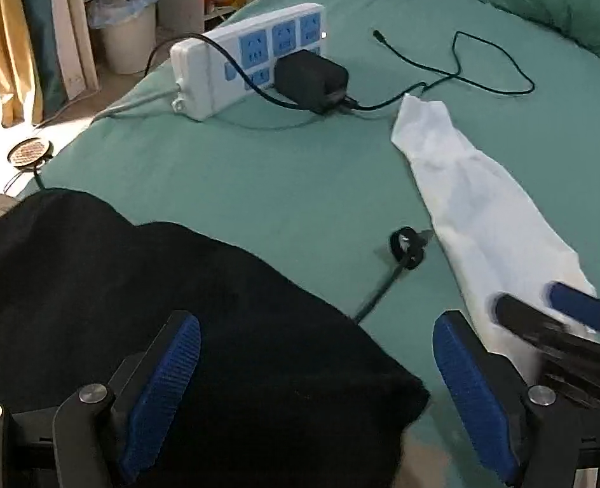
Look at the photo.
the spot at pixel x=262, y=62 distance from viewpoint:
346 mm
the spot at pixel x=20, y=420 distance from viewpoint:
68 mm
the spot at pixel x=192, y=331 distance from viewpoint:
113 mm
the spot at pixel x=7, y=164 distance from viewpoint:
893 mm
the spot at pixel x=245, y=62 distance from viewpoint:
329 mm
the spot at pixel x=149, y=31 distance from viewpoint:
1087 mm
